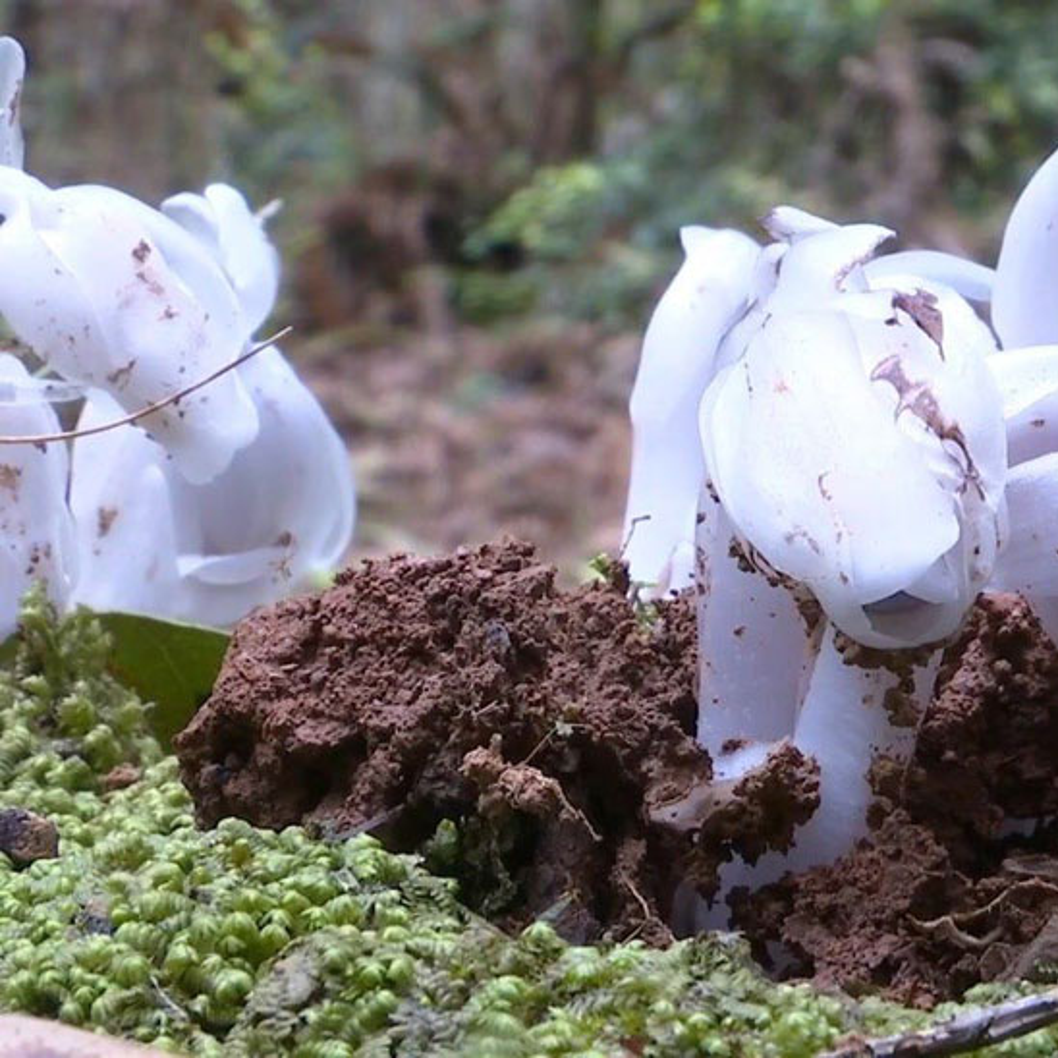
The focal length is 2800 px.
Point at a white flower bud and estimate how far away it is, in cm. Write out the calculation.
Pixel: (860, 443)
Edge pixels: (813, 234), (910, 643)
Size in pixels = √((910 − 813)² + (643 − 234)²) = 420 px
Real size ≈ 2.3 cm
Distance from the camera = focal length × real size ÷ size in pixels = 2800 × 2.3 ÷ 420 = 15.3 cm
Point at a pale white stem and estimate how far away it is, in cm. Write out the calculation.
Pixel: (842, 763)
Edge pixels: (723, 925), (935, 651)
Size in pixels = √((935 − 723)² + (925 − 651)²) = 346 px
Real size ≈ 2.1 cm
Distance from the camera = focal length × real size ÷ size in pixels = 2800 × 2.1 ÷ 346 = 17.0 cm
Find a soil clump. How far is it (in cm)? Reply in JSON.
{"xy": [651, 811], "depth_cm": 16.6}
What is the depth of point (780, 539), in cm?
15.2
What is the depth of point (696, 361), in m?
0.19
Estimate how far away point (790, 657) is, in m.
0.17
